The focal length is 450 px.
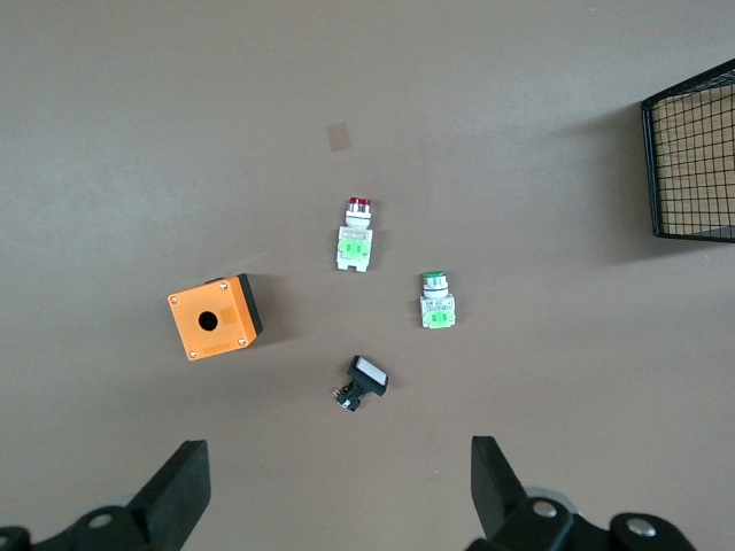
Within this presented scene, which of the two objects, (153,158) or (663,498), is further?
(663,498)

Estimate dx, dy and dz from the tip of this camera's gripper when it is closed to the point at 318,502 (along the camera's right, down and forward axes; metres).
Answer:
(-0.058, 0.228, 0.414)

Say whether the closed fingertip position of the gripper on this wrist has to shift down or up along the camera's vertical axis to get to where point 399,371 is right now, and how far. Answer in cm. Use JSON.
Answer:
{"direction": "down", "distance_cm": 4.9}

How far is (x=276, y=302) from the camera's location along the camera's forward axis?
0.538 meters

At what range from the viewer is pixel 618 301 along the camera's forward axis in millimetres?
527

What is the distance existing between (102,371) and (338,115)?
43.0 cm

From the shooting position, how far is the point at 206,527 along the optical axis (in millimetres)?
589

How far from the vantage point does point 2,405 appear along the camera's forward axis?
568 millimetres

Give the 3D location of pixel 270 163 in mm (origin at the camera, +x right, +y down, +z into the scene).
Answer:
(-116, -135, 513)

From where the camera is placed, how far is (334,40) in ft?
1.608

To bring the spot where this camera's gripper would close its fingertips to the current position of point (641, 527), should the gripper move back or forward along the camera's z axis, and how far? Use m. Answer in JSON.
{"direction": "back", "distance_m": 0.069}

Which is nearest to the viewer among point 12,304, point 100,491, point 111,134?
point 111,134

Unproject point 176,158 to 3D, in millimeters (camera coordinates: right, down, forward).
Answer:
(-227, -141, 515)

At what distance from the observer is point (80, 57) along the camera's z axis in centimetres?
50.0

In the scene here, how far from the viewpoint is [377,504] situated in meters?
0.577

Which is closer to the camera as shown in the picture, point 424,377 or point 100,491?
point 424,377

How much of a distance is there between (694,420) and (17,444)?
2.832ft

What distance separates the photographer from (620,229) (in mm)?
514

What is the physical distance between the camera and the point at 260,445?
1.863 ft

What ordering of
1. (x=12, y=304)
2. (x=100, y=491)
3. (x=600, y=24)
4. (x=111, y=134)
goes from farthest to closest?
(x=100, y=491)
(x=12, y=304)
(x=111, y=134)
(x=600, y=24)

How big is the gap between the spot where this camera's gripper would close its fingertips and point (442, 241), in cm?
38.5

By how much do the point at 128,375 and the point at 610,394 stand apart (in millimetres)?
602

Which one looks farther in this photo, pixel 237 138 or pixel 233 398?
pixel 233 398

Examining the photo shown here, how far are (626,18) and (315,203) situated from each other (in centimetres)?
39.6

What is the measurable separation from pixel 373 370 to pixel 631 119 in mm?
408

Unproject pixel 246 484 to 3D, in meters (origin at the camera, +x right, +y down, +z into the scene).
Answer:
(-0.163, 0.267, 0.577)

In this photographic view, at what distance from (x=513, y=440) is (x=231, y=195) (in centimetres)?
45.8
